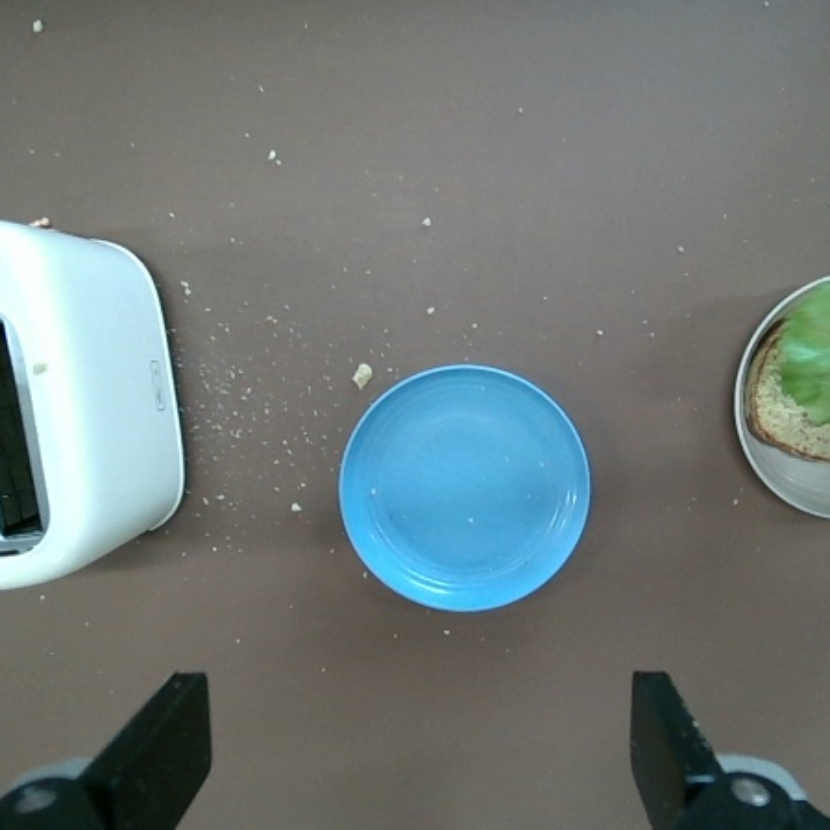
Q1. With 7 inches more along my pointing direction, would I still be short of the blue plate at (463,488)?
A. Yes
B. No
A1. A

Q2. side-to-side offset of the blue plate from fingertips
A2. Right 0.2 inches.

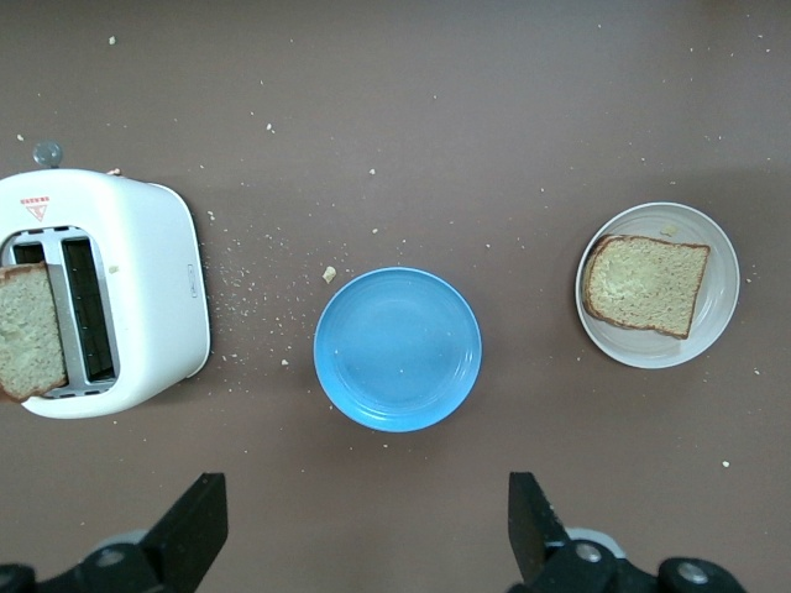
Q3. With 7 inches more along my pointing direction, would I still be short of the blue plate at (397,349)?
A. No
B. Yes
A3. B

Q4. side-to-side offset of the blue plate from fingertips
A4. Right 0.3 inches.

